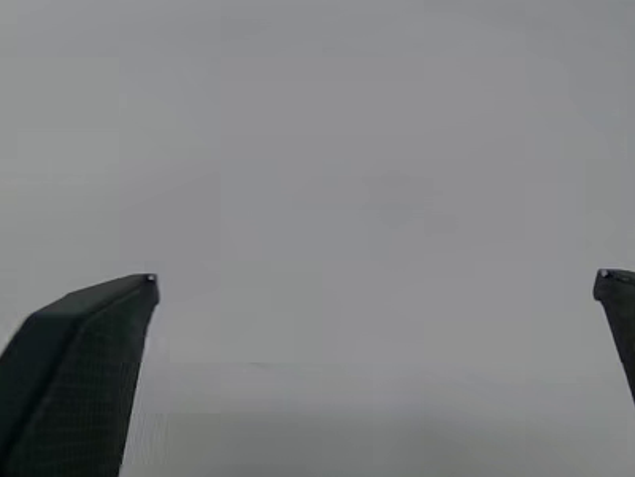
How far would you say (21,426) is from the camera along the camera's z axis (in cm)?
6.1

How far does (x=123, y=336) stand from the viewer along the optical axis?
0.087 metres

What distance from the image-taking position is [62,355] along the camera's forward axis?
0.069 m

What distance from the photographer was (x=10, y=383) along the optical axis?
65mm

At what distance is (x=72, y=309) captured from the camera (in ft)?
0.256

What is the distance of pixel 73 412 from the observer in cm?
7.0

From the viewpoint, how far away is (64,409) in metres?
0.067
